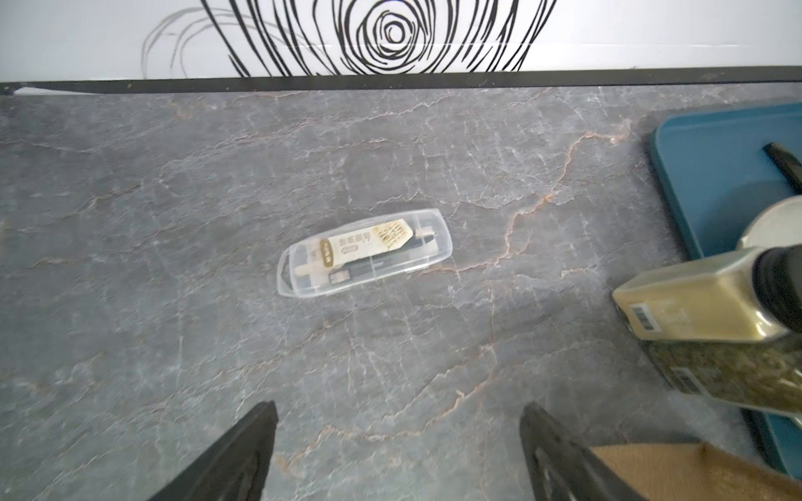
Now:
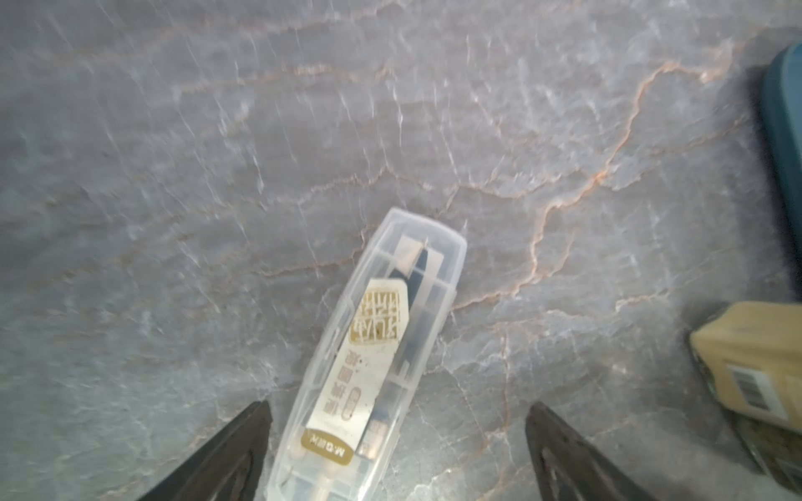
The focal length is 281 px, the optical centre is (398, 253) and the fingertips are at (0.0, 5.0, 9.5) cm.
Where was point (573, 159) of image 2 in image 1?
[530, 187]
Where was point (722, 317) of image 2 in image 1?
[630, 280]
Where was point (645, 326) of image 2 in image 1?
[582, 287]
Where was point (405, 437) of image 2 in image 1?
[430, 344]
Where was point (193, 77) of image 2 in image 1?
[316, 145]
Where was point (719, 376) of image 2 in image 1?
[629, 315]
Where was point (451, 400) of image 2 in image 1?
[457, 324]
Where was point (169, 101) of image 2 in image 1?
[303, 157]
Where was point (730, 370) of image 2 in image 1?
[631, 308]
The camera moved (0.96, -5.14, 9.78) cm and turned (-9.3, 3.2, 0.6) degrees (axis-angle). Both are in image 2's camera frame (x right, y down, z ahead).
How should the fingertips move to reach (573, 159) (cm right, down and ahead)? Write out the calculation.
Match in image 1: (530, 187)
Lens distortion: small
Corrected for the turn = (530, 187) rotated by (9.3, -3.2, -0.6) degrees = (517, 137)
Parallax in x = 517 - 573 = -56 px
Pixels from centre = 517 - 398 = 119 px
Depth = (focal length * move right - pixels from centre * move ahead) / parallax = (281 * 0.96 - 119 * 9.78) / (-56) = (269.76 - 1163.82) / (-56) = -894.06 / (-56) = 16.0 cm
Right of the camera ≈ 10.0 cm
Down from the camera ≈ -5.0 cm
From the fingertips = (right, down, depth) - fingertips = (10.0, -5.0, 16.0) - (0.0, 5.0, 9.5) = (10.0, -10.0, 6.5) cm
Between the fingers? no
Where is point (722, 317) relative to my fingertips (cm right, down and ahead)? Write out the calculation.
Match in image 1: (630, 280)
Lens distortion: small
Corrected for the turn = (630, 280) rotated by (9.3, -3.2, -0.6) degrees = (604, 232)
Parallax in x = 604 - 722 = -118 px
Pixels from centre = 604 - 398 = 206 px
Depth = (focal length * move right - pixels from centre * move ahead) / parallax = (281 * 0.96 - 206 * 9.78) / (-118) = (269.76 - 2014.68) / (-118) = -1744.92 / (-118) = 14.8 cm
Right of the camera ≈ 17.1 cm
Down from the camera ≈ 3.2 cm
From the fingertips = (right, down, depth) - fingertips = (17.1, 3.2, 14.8) - (0.0, 5.0, 9.5) = (17.1, -1.8, 5.3) cm
Between the fingers? no
